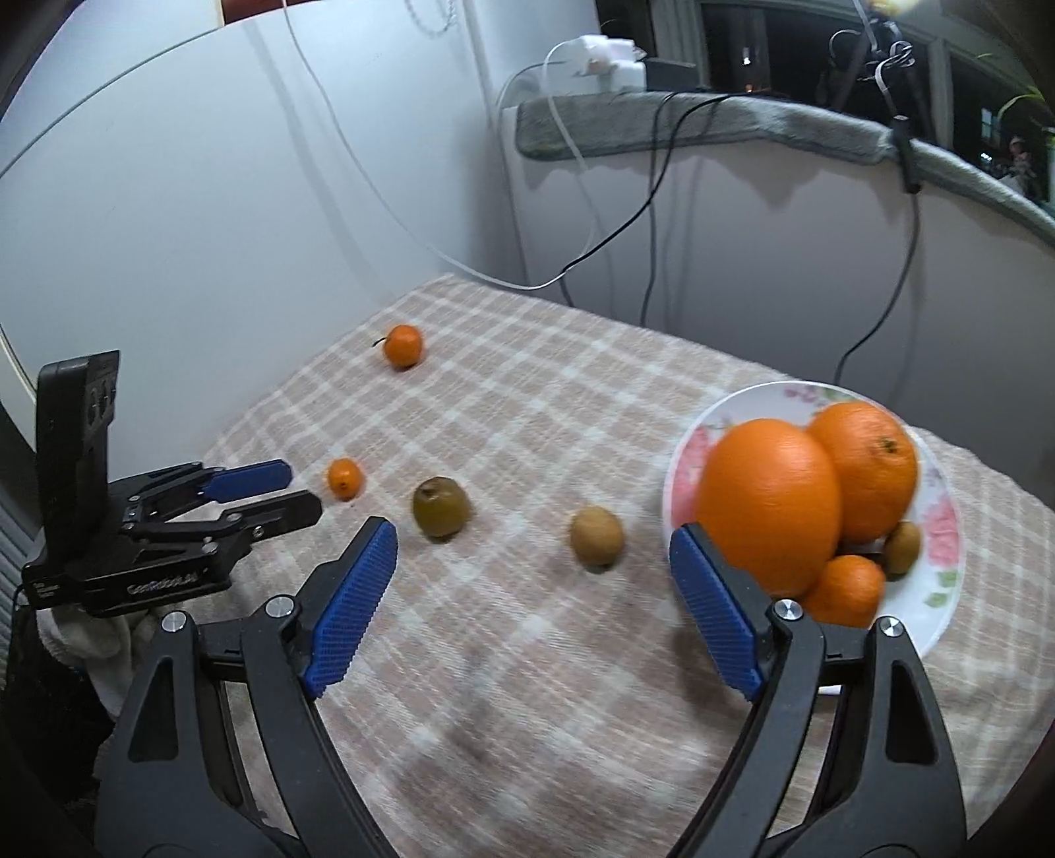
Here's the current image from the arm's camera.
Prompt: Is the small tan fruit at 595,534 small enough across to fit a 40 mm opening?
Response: Yes

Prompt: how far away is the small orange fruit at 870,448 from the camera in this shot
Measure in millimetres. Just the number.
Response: 135

